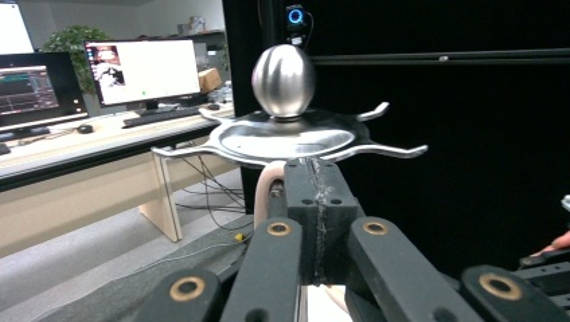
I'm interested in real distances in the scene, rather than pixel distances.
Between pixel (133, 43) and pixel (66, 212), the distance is 3.1 ft.
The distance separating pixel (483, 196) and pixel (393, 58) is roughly 1.9 ft.
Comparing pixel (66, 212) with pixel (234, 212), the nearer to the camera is pixel (66, 212).
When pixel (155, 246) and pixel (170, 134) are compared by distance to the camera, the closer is pixel (170, 134).
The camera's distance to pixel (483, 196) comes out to 3.3 ft.
